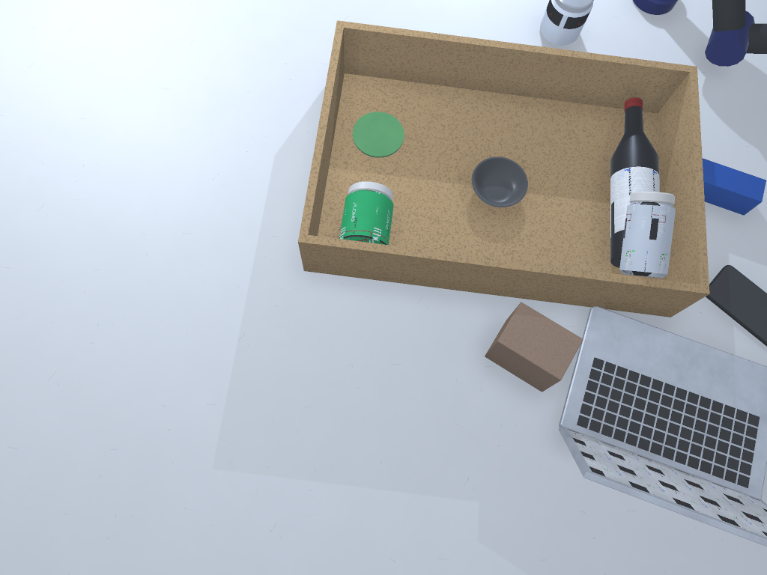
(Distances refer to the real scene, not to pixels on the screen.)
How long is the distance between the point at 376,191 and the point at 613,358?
45.3cm

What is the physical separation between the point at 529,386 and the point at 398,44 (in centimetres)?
60.2

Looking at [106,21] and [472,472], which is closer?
[472,472]

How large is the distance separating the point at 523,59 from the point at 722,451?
0.693 meters

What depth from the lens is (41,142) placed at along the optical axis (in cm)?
109.1

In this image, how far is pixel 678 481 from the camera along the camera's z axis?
877 millimetres

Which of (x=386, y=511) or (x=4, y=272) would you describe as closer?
(x=386, y=511)

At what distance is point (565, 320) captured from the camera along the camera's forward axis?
1.029 metres

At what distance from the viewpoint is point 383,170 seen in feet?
3.610

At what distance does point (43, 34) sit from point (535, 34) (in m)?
0.908

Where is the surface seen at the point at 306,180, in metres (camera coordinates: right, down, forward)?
(-0.131, -0.183, 1.091)

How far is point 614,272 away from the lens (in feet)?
3.471

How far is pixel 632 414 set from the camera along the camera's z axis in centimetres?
97.2

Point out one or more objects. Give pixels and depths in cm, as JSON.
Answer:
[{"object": "coaster", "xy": [378, 134], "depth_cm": 111.9}]

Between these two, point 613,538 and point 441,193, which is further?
point 441,193

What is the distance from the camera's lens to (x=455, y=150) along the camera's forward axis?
1.119m

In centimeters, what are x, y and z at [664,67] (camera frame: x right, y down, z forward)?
(46.2, -36.2, 105.4)

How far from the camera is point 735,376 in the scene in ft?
3.280
